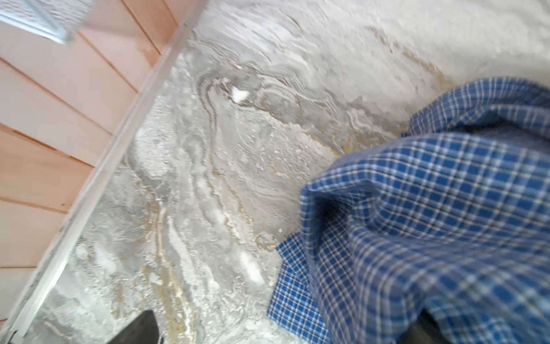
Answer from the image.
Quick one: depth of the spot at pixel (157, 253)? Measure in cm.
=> Around 23.7 centimetres
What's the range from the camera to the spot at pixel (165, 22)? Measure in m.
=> Around 0.326 metres
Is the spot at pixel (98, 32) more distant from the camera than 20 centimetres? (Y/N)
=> Y
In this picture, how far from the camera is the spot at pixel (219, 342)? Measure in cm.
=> Around 20.4 centimetres
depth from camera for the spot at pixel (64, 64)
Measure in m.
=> Around 0.240 metres
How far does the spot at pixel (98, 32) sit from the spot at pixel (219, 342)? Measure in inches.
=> Around 12.4 inches
